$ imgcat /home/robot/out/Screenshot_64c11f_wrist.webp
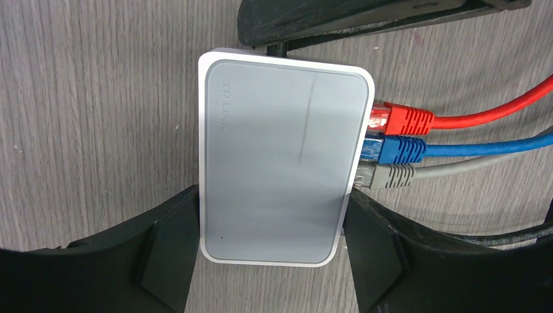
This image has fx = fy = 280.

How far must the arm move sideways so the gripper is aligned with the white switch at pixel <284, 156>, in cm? Right 0.7 centimetres.
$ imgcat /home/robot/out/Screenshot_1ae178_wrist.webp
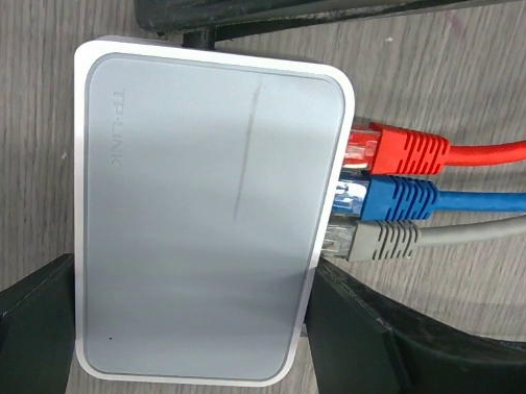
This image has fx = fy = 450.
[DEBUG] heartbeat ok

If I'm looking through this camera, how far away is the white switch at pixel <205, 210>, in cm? 12.3 centimetres.
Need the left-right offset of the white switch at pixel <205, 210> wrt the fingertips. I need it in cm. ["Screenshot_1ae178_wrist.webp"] Right 0.5 centimetres.
